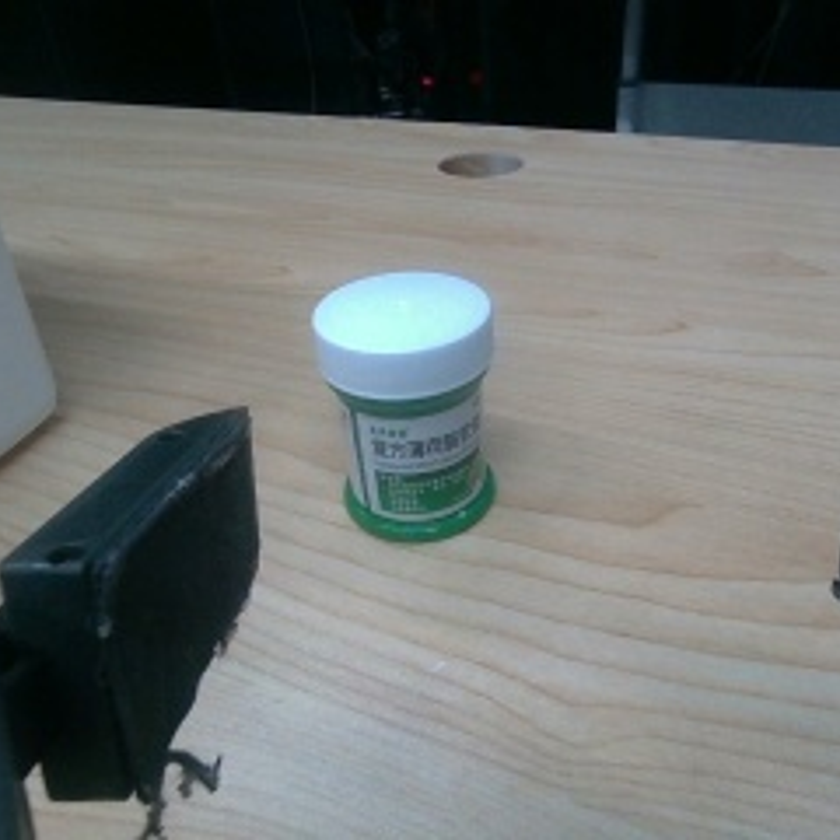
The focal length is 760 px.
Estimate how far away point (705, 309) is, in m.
0.287
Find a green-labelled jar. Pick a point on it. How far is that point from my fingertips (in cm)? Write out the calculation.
Where the fingertips would meet: at (535, 463), depth ≈ 11.2 cm
Green-labelled jar: at (400, 323), depth ≈ 16.7 cm
Ahead = object depth - fingertip depth = 16.7 - 11.2 = 5.5 cm
Right of the fingertips ≈ -2.5 cm
Down from the fingertips ≈ -2.7 cm
Straight-line distance = √(ahead² + right² + down²) = √(5.5² + (-2.5)² + (-2.7)²) = 6.6 cm
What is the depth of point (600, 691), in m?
0.152
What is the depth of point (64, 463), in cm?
22.1
